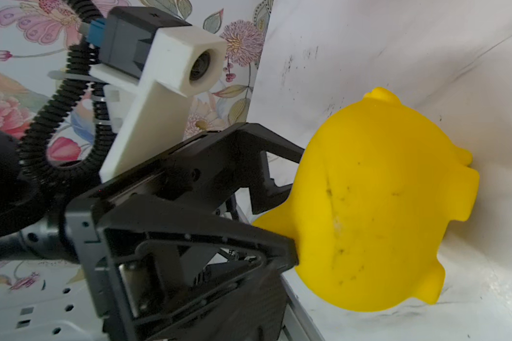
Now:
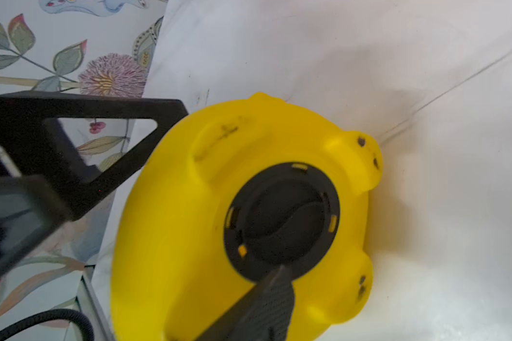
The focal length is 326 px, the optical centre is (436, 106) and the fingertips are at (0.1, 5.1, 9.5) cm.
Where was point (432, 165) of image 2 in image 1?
[490, 93]
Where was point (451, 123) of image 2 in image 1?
[505, 62]
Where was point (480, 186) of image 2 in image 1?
out of view
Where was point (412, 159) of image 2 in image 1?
[476, 89]
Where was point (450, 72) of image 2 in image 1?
[507, 26]
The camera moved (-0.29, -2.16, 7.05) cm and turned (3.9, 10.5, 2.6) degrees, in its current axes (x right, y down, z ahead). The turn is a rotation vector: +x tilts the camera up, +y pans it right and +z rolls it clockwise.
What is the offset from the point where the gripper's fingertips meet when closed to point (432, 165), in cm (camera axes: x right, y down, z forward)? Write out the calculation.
In image 1: (490, 93)
Lens distortion: small, but non-square pixels can throw off triangulation
Depth ~ 16.8 cm
Right of the camera ~ -0.2 cm
Down from the camera ~ 2.8 cm
Offset = (right, down, depth) - fingertips = (-0.2, 2.8, 16.8) - (0.1, 5.1, 9.5) = (-0.3, -2.3, 7.3) cm
If I closed now, would that point be between the fingertips? no
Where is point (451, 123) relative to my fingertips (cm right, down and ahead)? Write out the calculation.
In image 1: (505, 62)
Lens distortion: small, but non-square pixels can throw off triangulation
Depth ~ 16.6 cm
Right of the camera = (x - centre x) * depth / focal length = (451 - 436) * 16.6 / 326 = 0.8 cm
Down from the camera = (y - centre y) * depth / focal length = (123 - 106) * 16.6 / 326 = 0.9 cm
Offset = (right, down, depth) - fingertips = (0.8, 0.9, 16.6) - (0.1, 5.1, 9.5) = (0.7, -4.2, 7.1) cm
If I closed now, would that point be between the fingertips? no
